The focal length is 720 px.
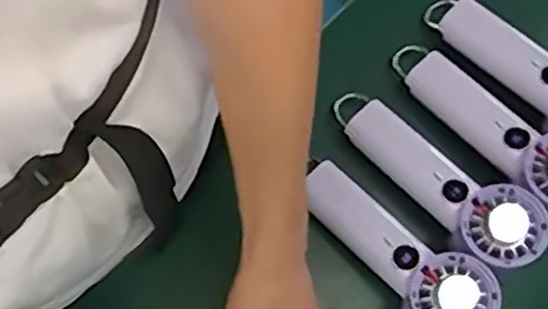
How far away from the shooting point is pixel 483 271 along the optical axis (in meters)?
0.524

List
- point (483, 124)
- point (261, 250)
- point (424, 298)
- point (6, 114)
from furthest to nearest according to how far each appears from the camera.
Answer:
point (483, 124) → point (424, 298) → point (261, 250) → point (6, 114)

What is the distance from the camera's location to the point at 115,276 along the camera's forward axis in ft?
2.586

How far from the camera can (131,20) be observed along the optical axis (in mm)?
355

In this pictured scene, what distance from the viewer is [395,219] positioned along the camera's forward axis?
0.564 metres

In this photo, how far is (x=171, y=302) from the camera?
30.97 inches

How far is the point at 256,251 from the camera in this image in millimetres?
424

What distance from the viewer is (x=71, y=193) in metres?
0.381

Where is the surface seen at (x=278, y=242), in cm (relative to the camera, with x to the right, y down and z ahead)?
(0.3, 5.1, 41.3)

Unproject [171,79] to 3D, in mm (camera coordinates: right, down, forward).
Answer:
(-60, -43, 419)

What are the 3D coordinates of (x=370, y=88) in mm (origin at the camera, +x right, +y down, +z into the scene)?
(79, -54, 612)

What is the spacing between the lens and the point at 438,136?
0.593 meters

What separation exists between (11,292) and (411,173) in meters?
0.321

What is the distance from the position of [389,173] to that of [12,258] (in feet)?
1.042

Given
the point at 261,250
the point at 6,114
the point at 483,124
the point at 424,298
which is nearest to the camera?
the point at 6,114

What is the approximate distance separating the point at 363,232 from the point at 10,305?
275 millimetres

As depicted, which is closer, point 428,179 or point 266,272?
point 266,272

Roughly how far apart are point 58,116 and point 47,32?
38 mm

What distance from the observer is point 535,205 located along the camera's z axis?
0.544 m

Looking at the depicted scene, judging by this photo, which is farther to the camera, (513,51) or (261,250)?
(513,51)

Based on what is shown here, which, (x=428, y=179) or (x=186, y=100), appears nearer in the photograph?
(x=186, y=100)

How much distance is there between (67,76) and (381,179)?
0.331m

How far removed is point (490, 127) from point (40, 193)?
0.368m
